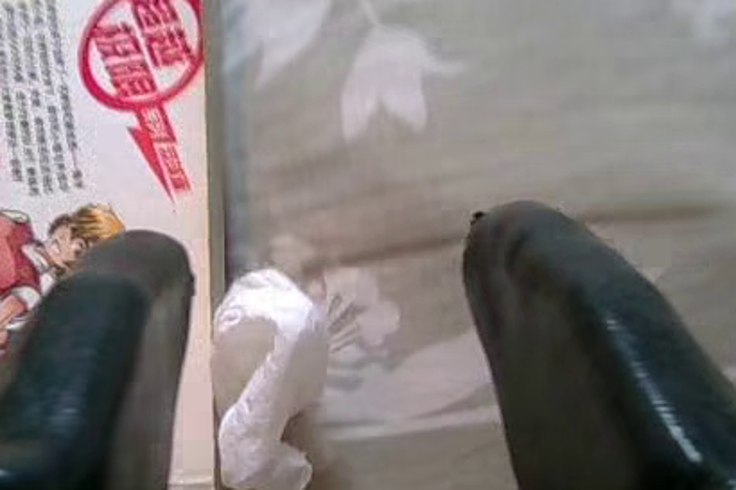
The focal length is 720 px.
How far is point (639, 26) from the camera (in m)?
0.174
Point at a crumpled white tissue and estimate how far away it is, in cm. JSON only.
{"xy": [270, 377], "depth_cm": 15.0}
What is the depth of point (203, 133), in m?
0.183
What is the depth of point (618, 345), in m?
0.064
